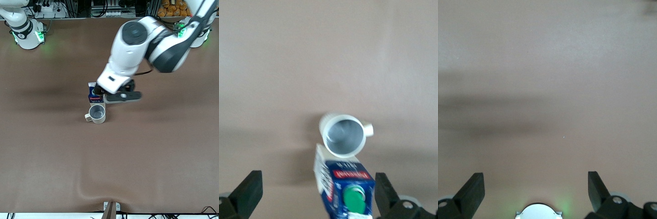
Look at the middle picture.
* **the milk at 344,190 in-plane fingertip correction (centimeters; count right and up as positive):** 3, -6
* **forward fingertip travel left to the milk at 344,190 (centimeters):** 11
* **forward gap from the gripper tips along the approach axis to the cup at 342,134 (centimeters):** 31
